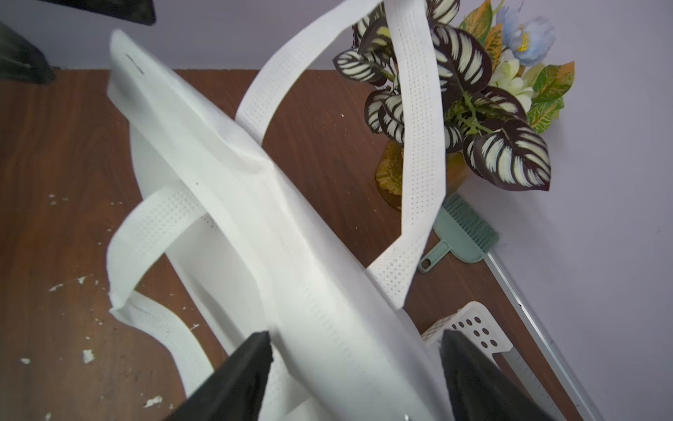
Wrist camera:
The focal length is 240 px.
From the end effector's own viewpoint, up or down to point at the strap at <253, 113>?
up
State whether the strap at <253, 113> appears left or right of the gripper.
left
What's the remaining forward stroke to the strap at <253, 113>?
2.8 in
